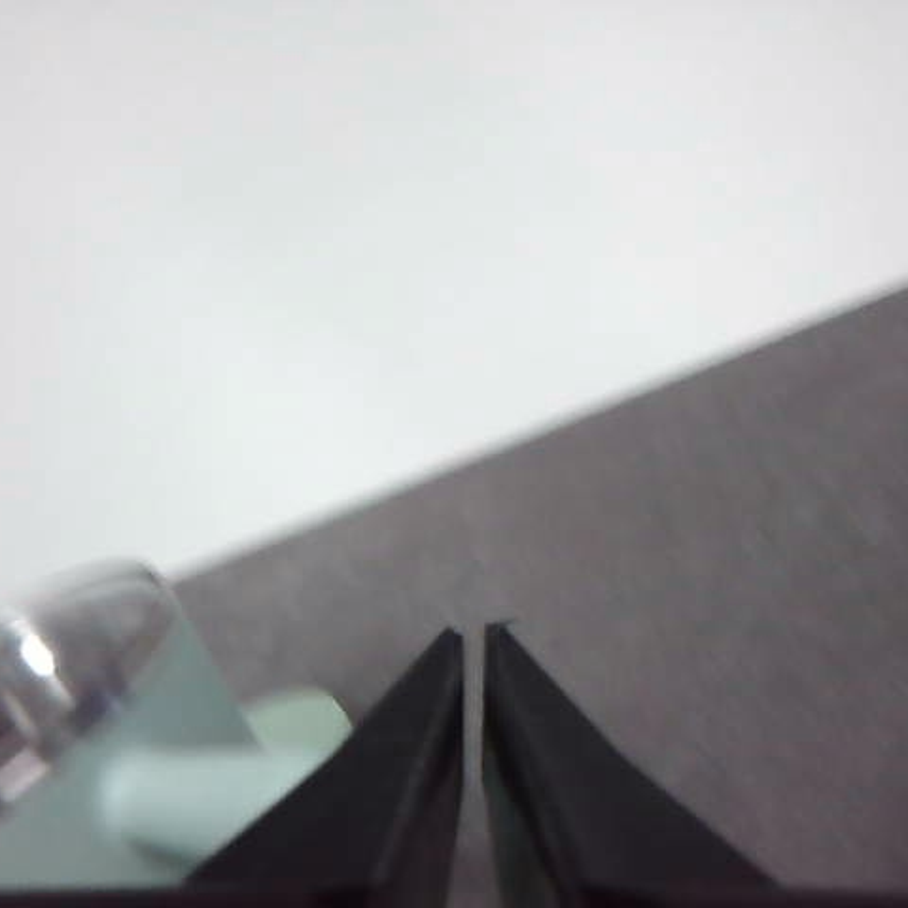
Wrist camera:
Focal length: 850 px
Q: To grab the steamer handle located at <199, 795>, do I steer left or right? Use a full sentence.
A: To reach the steamer handle located at <199, 795>, the hand has to go left.
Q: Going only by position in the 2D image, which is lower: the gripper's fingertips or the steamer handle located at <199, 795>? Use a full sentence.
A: The steamer handle located at <199, 795> is lower in the 2D image.
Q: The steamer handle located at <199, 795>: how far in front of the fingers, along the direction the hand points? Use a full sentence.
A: The fingertips would draw level with the steamer handle located at <199, 795> after a forward move of 8.6 cm.
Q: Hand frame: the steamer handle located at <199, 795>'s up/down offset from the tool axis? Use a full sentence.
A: In the gripper's frame, the steamer handle located at <199, 795> sits relative to its pointing line, up or down, at 10.6 cm down.
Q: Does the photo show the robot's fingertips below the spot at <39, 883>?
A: No.
